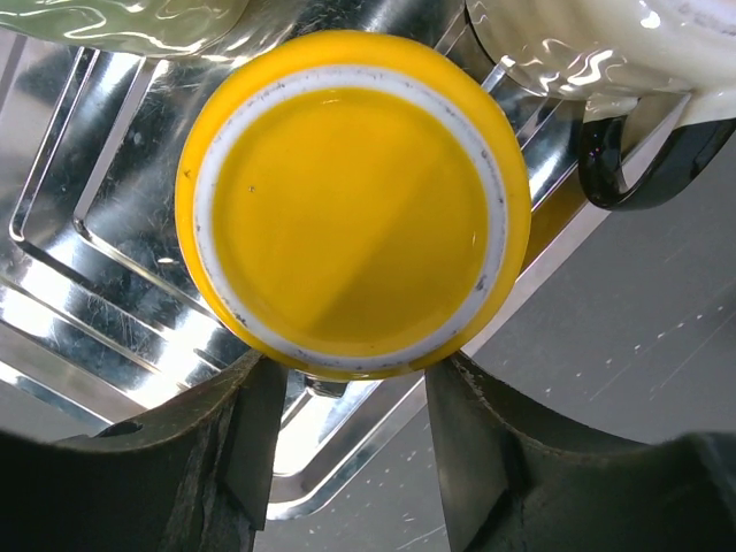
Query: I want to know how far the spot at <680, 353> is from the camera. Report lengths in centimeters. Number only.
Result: 20.2
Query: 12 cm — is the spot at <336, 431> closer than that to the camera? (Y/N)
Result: N
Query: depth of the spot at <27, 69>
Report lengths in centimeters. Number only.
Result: 17.1
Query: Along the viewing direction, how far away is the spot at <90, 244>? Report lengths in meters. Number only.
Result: 0.197
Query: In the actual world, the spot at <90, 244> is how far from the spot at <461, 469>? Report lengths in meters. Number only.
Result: 0.184
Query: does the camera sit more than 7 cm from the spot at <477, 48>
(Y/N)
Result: Y
